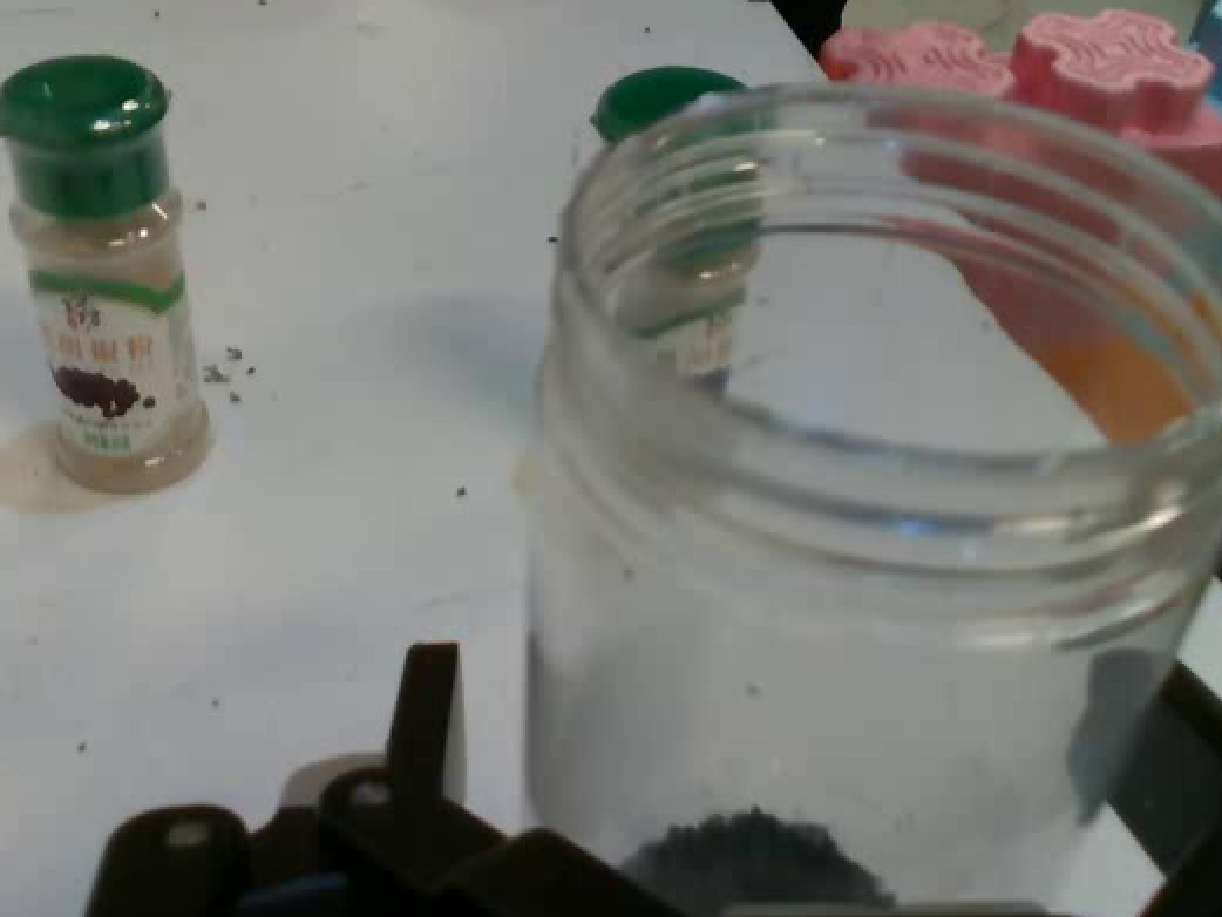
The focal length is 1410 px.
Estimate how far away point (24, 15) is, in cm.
58.0
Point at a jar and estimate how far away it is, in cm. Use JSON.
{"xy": [97, 209], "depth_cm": 31.3}
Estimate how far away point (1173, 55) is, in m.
1.02
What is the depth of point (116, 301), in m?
0.33
